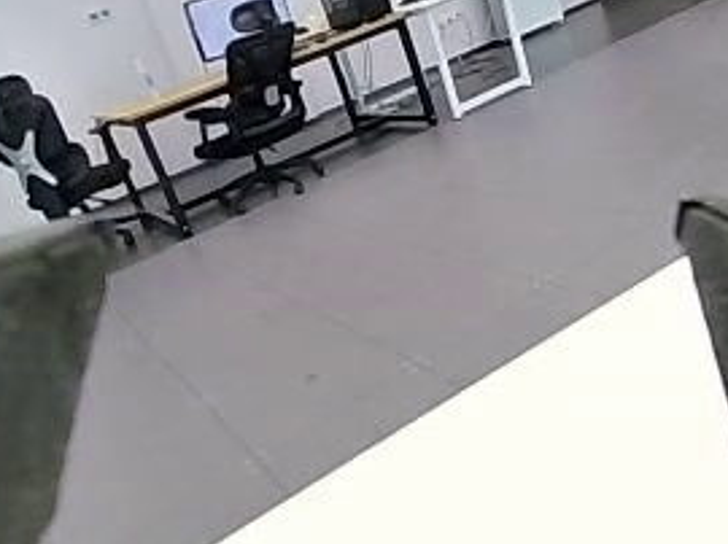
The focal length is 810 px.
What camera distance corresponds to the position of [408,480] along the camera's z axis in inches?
19.87

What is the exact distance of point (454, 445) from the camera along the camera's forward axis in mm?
521

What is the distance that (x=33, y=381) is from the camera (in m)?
0.080

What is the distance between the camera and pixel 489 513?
467mm

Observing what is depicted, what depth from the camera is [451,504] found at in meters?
0.478

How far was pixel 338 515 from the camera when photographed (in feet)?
1.624

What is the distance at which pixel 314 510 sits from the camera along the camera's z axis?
0.506m

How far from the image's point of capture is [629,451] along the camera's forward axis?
0.485 m

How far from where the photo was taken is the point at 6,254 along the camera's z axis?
0.077 meters
